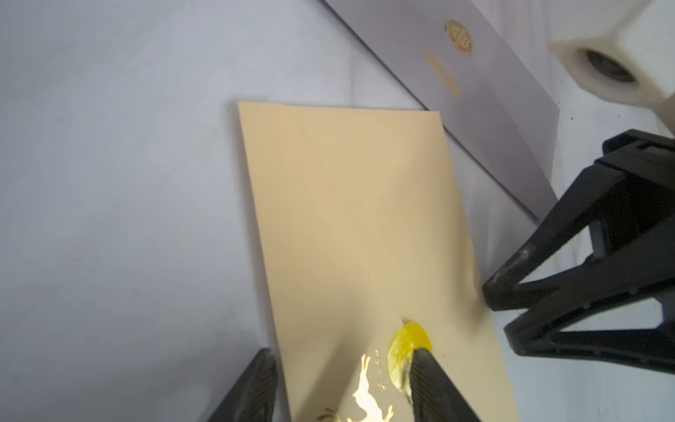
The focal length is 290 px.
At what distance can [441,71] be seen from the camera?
0.572 feet

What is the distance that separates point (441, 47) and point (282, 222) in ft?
0.488

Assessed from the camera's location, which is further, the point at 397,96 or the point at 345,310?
the point at 397,96

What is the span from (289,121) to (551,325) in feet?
0.437

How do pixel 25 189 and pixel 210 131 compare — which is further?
pixel 210 131

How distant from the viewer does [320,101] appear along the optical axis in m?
0.130

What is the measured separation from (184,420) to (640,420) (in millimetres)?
282

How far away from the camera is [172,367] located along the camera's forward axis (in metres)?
0.090

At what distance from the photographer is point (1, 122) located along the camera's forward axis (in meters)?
0.083

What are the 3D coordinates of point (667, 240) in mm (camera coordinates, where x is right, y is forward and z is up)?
(118, 102, -10)

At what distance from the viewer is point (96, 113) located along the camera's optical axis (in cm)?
9.3

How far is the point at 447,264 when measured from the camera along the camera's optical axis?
0.472 ft

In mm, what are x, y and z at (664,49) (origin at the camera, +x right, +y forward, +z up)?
(87, 74, 40)

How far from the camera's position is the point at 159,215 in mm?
96

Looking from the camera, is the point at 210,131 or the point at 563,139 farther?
the point at 563,139

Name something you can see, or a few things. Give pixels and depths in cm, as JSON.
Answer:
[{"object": "grey card", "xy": [452, 79], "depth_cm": 17.8}, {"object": "envelope", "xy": [360, 217], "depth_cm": 12.6}, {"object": "sticker", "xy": [406, 339], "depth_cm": 12.5}]

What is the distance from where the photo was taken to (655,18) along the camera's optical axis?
0.237ft

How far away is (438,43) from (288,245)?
15.3 cm
